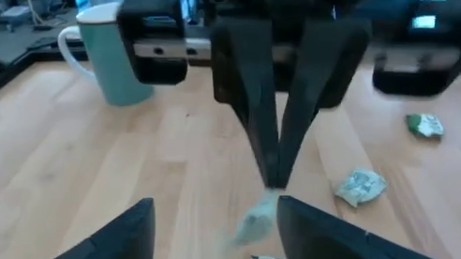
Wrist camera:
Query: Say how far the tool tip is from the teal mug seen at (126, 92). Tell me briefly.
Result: About 34.6 cm.
